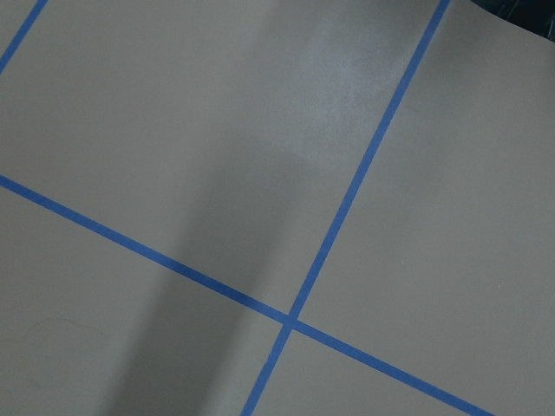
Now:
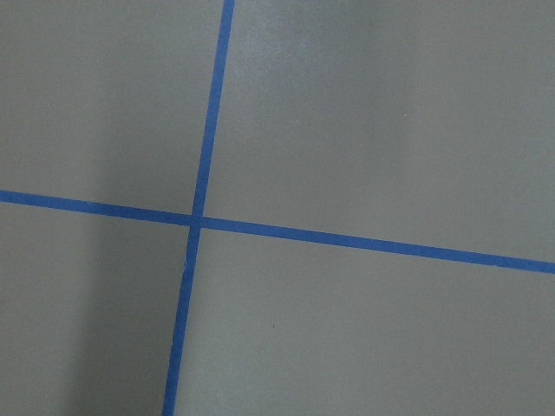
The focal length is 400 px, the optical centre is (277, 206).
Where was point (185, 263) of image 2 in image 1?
[269, 355]
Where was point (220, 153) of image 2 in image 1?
[328, 269]
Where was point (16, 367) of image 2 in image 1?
[99, 398]
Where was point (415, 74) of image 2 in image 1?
[518, 253]
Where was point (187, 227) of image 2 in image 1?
[279, 324]
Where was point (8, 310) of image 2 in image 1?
[109, 347]
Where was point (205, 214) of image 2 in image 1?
[300, 318]
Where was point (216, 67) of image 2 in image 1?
[347, 194]
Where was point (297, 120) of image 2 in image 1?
[402, 261]
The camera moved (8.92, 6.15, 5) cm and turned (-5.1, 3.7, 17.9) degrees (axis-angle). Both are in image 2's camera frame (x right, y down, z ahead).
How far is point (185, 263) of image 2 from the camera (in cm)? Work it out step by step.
Match in image 1: (269, 355)
Lens distortion: small
Corrected for the turn = (269, 355) rotated by (5.1, -3.7, -17.9) degrees = (284, 316)
Disparity in x = 284 - 185 = 99 px
Pixels from centre = 284 - 277 = 7 px
Depth = (focal length * move right - pixels from centre * move ahead) / disparity = (400 * 8.92 - 7 * 5) / 99 = (3568 - 35) / 99 = 3533 / 99 = 35.7 cm
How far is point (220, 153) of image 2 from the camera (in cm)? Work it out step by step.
Match in image 1: (328, 269)
Lens distortion: small
Corrected for the turn = (328, 269) rotated by (5.1, -3.7, -17.9) degrees = (313, 219)
Disparity in x = 313 - 220 = 93 px
Pixels from centre = 313 - 277 = 36 px
Depth = (focal length * move right - pixels from centre * move ahead) / disparity = (400 * 8.92 - 36 * 5) / 93 = (3568 - 180) / 93 = 3388 / 93 = 36.4 cm
